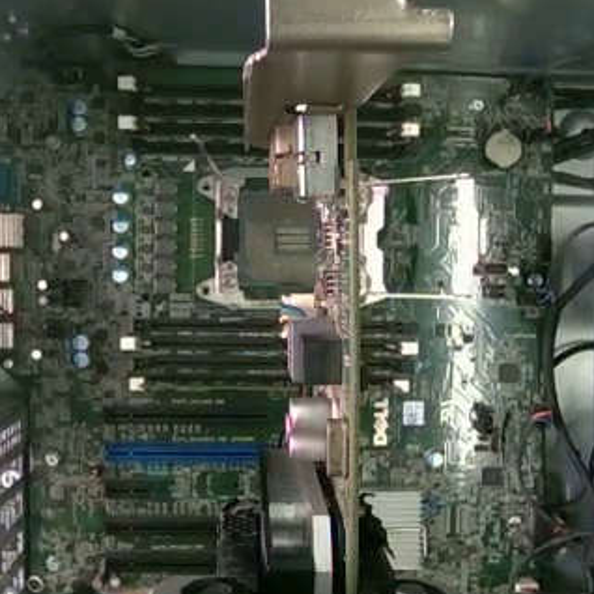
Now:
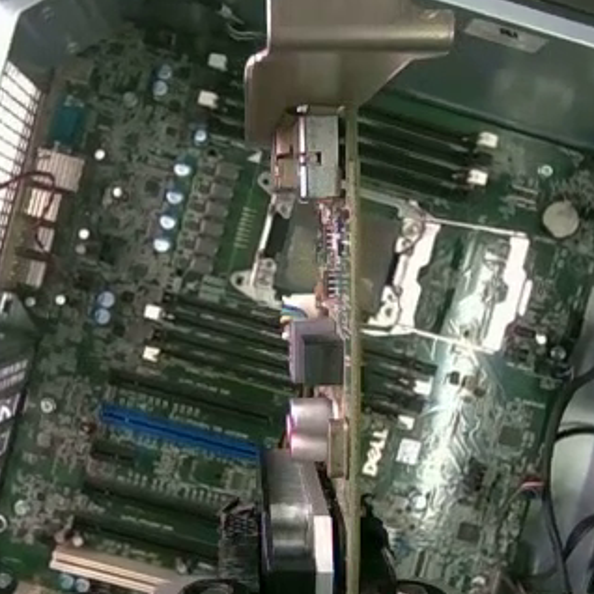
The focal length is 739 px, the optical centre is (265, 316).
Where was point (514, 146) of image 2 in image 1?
[439, 89]
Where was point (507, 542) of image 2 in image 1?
[532, 477]
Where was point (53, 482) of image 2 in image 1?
[77, 531]
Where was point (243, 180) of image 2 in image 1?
[184, 191]
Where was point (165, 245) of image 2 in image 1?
[124, 275]
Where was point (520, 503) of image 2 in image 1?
[535, 435]
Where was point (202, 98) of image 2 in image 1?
[121, 122]
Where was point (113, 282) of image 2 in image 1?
[83, 324]
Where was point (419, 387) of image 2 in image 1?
[406, 348]
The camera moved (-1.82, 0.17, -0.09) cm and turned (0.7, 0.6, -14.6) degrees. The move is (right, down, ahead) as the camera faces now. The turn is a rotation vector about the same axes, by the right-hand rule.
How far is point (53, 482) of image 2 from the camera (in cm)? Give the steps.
In image 1: (77, 531)
Lens distortion: small
With the camera's turn undone = (77, 531) rotated by (-0.7, -0.6, 14.6) degrees = (19, 486)
Shift in x = 19 - 53 = -34 px
Pixels from centre = 19 - 265 = -246 px
Depth = (focal length · move right - pixels from centre · move ahead) / shift = (739 · (-1.82) - (-246) · (-0.09)) / (-34) = (-1344.98 - 22.14) / (-34) = -1367.12 / (-34) = 40.2 cm
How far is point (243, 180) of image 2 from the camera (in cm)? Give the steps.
In image 1: (184, 191)
Lens distortion: small
With the camera's turn undone = (184, 191) rotated by (-0.7, -0.6, 14.6) degrees = (209, 183)
Shift in x = 209 - 243 = -34 px
Pixels from centre = 209 - 265 = -56 px
Depth = (focal length · move right - pixels from centre · move ahead) / shift = (739 · (-1.82) - (-56) · (-0.09)) / (-34) = (-1344.98 - 5.04) / (-34) = -1350.02 / (-34) = 39.7 cm
